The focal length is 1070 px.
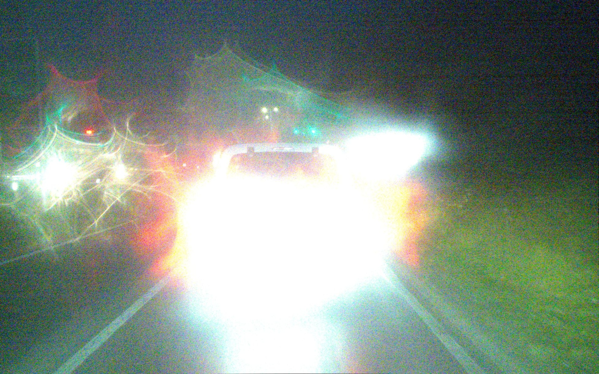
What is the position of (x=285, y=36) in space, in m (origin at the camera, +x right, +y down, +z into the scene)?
(-0.13, -1.52, 11.13)

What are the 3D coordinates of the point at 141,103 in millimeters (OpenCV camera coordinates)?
(-1611, -821, 11040)

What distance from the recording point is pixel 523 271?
12686 mm

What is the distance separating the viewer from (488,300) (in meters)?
10.5

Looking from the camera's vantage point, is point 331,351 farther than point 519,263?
No

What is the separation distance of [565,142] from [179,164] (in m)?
10.6

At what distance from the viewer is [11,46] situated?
1198 inches

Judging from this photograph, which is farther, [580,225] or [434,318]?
[580,225]

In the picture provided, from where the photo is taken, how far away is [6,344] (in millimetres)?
9004

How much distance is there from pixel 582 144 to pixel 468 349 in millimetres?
9844

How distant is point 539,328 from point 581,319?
749 millimetres

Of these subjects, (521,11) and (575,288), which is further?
(521,11)

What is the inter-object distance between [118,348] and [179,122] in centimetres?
300

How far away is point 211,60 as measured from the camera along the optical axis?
11203 mm

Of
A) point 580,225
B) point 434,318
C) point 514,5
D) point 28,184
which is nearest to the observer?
point 434,318

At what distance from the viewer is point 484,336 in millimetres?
9055

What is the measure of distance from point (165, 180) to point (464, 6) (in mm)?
30652

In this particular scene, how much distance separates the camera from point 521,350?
8145 mm

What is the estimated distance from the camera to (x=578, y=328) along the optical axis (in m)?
9.01

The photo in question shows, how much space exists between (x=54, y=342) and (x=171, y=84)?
10.7 ft

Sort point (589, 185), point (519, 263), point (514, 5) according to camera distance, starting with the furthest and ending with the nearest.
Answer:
point (514, 5) > point (589, 185) > point (519, 263)

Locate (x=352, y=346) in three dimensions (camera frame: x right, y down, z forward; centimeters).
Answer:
(58, 170, 1120)

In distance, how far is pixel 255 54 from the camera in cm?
1121
